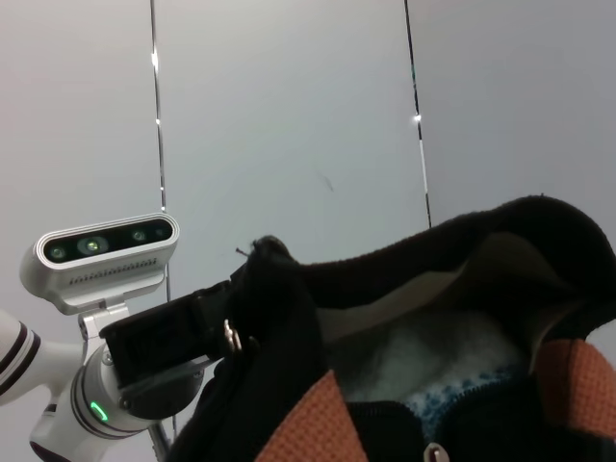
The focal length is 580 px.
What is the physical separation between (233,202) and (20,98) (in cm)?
28.9

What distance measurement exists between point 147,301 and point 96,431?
0.390 m

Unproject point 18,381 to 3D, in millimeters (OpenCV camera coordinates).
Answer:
(-200, 100, 397)

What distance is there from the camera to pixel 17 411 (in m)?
0.685

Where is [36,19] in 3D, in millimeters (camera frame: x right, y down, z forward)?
(-353, -271, 745)

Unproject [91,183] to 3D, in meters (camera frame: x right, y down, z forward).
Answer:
(-0.280, -0.063, 0.738)

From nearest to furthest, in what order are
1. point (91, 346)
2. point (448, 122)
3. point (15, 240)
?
point (91, 346) < point (15, 240) < point (448, 122)

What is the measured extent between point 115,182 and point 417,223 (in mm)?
432

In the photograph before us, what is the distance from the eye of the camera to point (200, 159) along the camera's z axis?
787 mm

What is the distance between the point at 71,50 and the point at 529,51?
569 mm

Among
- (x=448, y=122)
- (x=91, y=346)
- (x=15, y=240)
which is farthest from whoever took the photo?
(x=448, y=122)

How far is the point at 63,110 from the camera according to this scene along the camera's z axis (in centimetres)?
74.0

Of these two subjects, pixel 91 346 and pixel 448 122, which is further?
pixel 448 122

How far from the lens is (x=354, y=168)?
85.9cm

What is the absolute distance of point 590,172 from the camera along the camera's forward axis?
62.5 cm

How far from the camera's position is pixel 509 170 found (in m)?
0.730

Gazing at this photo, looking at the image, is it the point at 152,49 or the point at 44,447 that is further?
the point at 152,49

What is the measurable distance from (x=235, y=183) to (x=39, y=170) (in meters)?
0.241

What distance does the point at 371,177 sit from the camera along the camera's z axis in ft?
2.841

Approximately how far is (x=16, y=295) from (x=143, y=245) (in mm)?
397

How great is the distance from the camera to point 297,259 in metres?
0.813

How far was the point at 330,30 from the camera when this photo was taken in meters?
0.877

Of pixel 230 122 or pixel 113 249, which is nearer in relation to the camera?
pixel 113 249
